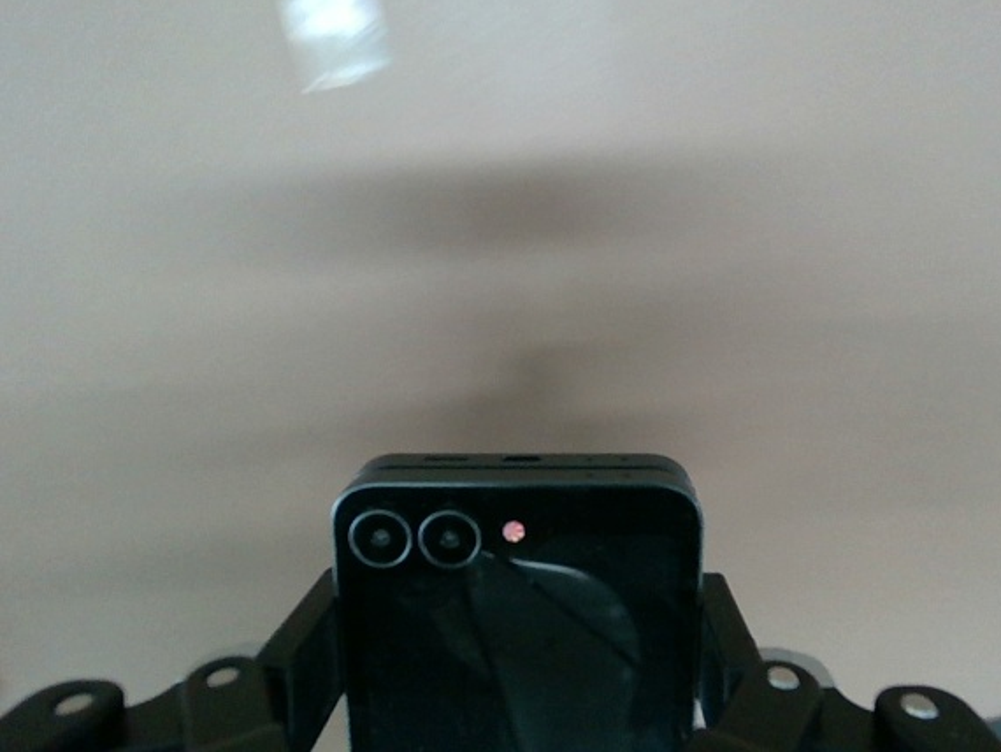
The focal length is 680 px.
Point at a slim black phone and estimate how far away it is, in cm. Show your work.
Position in the image: (517, 592)
Opposite edges: (338, 603), (699, 603)
Size in pixels = 699 - 338 = 361 px
True size ≈ 7.1 cm
Depth = focal length * true size / size in pixels = 680 * 7.1 / 361 = 13.4 cm
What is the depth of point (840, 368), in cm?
27.2
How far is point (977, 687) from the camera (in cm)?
33.9
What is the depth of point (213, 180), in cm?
23.0
